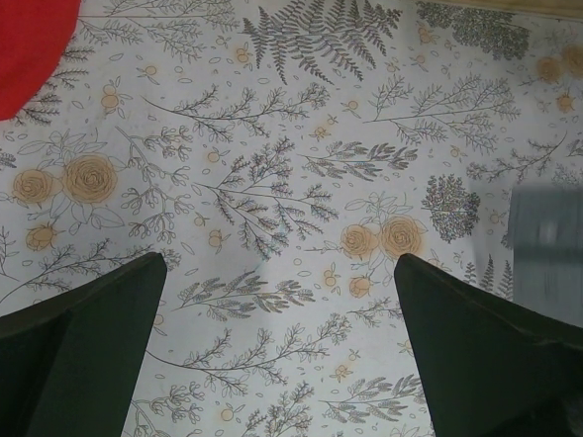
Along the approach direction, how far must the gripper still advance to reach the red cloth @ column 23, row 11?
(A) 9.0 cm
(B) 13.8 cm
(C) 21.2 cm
C
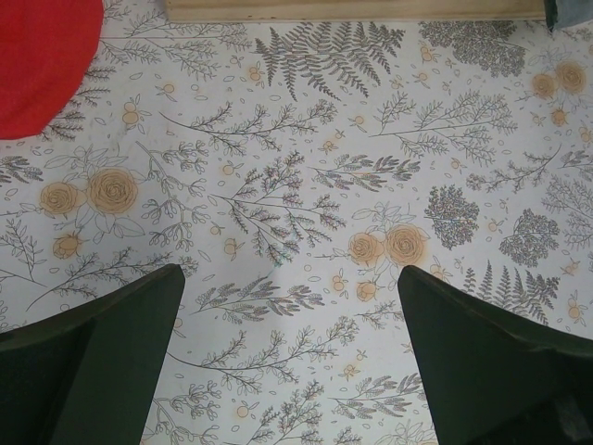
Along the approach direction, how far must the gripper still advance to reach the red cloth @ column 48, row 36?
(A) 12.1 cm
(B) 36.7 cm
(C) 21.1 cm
C
